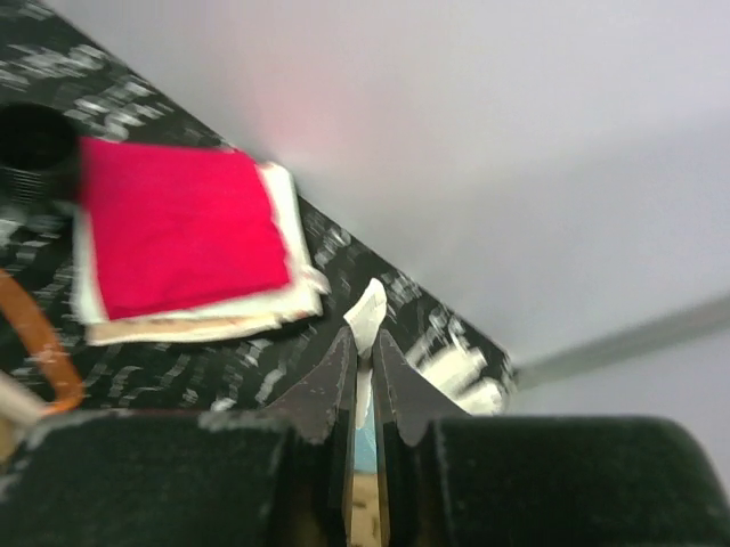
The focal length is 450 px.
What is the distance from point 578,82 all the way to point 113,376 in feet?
1.938

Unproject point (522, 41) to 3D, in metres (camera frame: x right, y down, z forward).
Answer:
(0.154, -0.238, 0.445)

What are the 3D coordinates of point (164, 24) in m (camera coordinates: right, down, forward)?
(-0.276, -0.343, 0.596)

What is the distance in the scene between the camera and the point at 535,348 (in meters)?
0.781

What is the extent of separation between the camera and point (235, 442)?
1.47 inches

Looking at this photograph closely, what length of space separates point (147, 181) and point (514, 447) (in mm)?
600

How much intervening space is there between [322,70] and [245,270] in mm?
268

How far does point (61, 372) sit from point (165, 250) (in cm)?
16.9

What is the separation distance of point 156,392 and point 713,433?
624mm

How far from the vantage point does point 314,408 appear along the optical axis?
0.082 metres

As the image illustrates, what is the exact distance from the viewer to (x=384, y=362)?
10.7 cm

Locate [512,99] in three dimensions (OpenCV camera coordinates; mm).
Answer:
(159, -198, 492)

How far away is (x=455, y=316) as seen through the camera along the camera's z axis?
0.786 metres

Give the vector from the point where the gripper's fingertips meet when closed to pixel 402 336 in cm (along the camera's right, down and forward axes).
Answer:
(5.3, 7.4, 56.2)

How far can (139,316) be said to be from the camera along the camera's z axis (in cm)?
49.8

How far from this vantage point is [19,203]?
0.446 meters

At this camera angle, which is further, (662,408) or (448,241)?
(448,241)

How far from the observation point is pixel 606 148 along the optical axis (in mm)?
489

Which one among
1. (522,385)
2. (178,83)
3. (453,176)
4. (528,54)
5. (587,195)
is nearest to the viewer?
(528,54)

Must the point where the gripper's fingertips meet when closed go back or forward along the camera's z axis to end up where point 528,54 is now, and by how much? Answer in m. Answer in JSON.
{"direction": "forward", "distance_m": 0.303}

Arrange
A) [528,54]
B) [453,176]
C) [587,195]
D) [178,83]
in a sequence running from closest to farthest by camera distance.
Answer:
[528,54] → [587,195] → [453,176] → [178,83]

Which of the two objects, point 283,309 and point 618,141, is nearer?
point 618,141

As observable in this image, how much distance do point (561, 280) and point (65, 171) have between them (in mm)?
624

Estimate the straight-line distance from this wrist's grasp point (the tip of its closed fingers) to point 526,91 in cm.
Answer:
43.3

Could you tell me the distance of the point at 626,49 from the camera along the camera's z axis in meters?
0.418

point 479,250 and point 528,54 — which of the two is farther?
point 479,250

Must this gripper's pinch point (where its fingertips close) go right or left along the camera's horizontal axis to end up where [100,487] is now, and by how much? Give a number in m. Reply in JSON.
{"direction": "left", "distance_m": 0.017}
